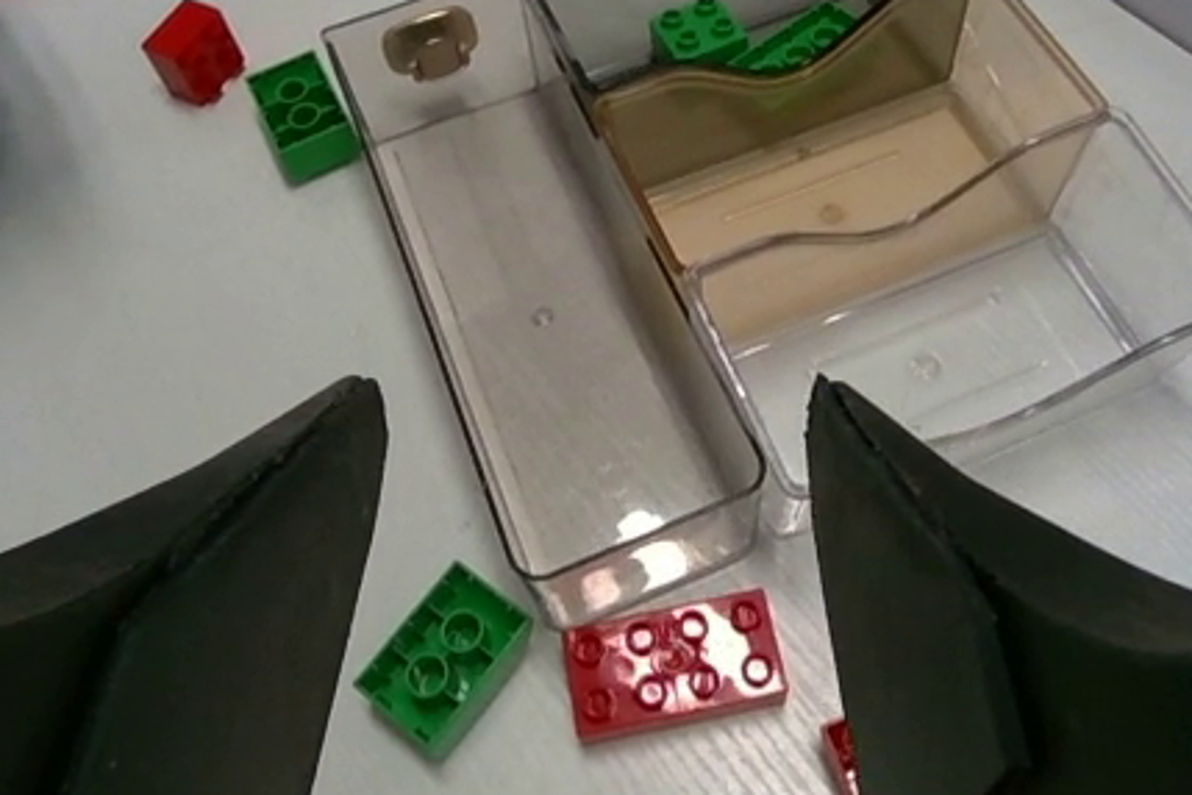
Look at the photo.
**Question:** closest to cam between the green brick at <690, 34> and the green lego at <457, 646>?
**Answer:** The green lego, I think.

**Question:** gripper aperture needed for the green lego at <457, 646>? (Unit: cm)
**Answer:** roughly 4.8 cm

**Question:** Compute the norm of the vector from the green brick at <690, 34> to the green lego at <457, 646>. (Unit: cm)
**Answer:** Somewhere around 25.4 cm.

